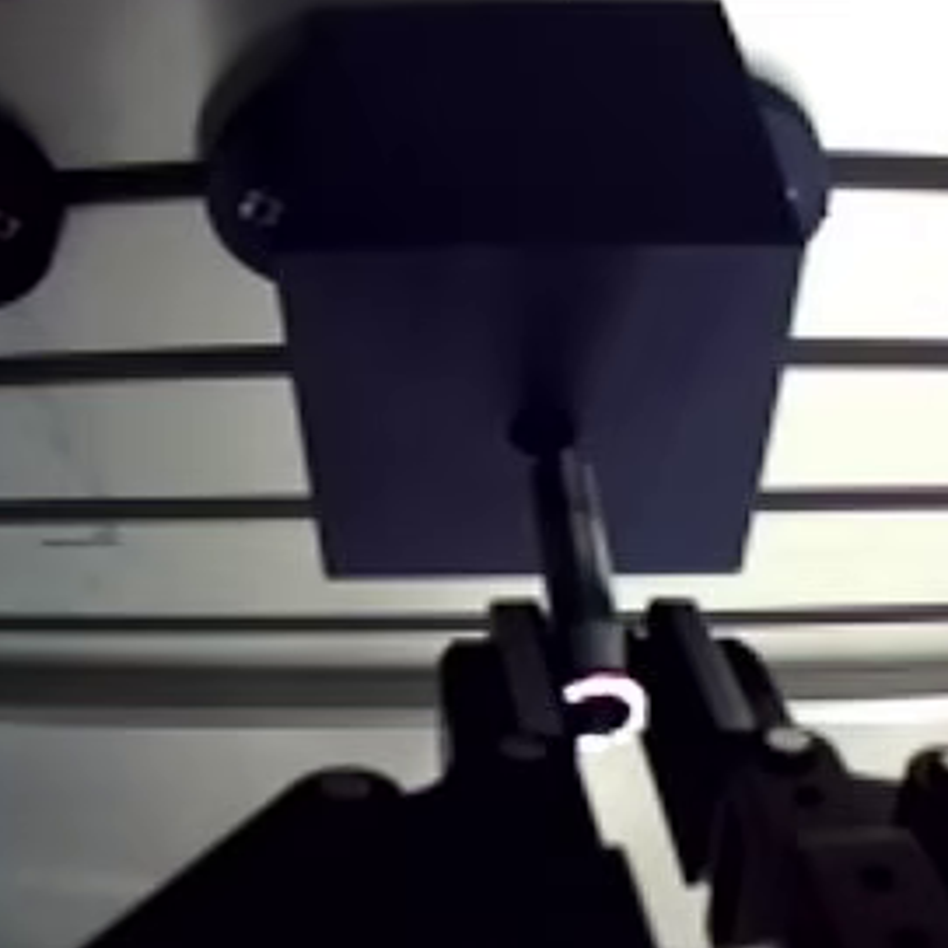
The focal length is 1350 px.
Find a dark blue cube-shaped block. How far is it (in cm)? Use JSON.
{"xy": [540, 236], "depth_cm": 18.1}
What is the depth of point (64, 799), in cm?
43.9
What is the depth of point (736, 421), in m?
0.203
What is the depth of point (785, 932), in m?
0.112
